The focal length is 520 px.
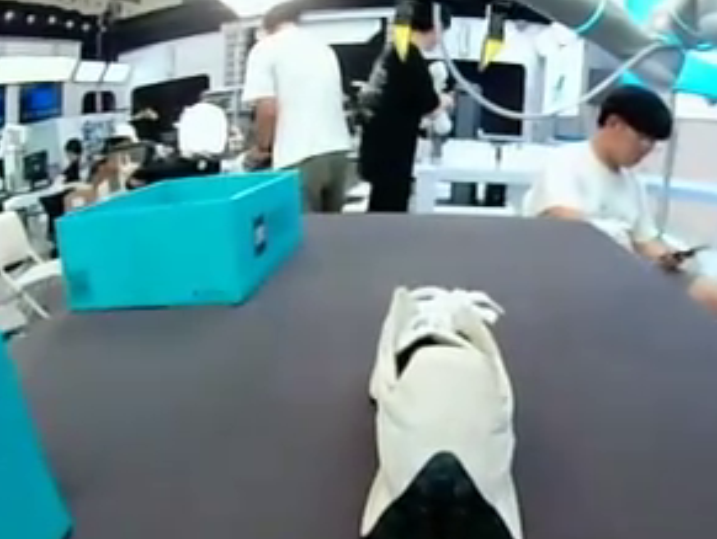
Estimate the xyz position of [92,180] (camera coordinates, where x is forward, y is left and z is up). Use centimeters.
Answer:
(257.8, 147.4, 53.7)

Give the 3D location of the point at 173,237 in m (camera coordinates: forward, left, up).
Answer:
(0.665, 0.247, 0.050)

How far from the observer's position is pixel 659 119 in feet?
4.624

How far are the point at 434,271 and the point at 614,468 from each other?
1.636ft

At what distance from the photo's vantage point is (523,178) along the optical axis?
2.211m

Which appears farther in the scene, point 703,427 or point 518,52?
point 518,52

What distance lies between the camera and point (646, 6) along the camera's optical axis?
1497mm

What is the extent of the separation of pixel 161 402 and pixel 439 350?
1.027 ft

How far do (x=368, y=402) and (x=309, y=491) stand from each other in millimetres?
120

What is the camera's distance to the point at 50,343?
60.8 centimetres

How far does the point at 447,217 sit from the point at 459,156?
1.468 metres

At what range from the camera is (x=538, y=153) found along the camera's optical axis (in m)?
2.376

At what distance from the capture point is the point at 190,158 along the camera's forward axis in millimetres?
2499

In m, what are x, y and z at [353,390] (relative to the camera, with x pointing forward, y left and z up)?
(0.452, 0.006, -0.105)

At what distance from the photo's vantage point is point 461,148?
2624 mm

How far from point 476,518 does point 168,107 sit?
20.560ft

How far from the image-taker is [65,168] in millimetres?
4517

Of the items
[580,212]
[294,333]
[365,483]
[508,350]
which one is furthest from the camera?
[580,212]

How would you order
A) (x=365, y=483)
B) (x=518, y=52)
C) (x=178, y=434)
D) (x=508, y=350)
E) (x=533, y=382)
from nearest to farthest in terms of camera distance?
(x=365, y=483)
(x=178, y=434)
(x=533, y=382)
(x=508, y=350)
(x=518, y=52)

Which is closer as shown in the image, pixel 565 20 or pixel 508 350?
pixel 508 350

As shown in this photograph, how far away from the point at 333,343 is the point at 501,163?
204.1 cm

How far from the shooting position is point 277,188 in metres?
0.839

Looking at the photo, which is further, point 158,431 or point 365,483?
point 158,431
